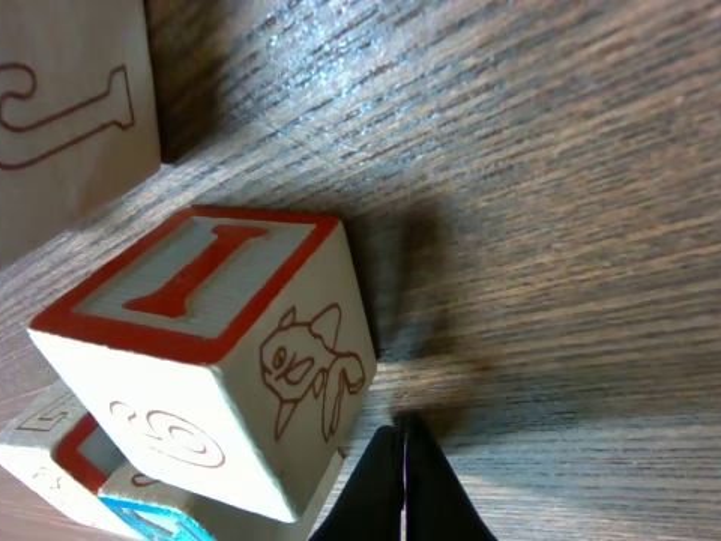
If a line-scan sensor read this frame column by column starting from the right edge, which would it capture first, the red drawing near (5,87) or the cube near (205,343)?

The cube

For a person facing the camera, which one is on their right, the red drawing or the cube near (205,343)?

The red drawing

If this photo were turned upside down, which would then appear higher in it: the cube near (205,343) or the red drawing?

The cube

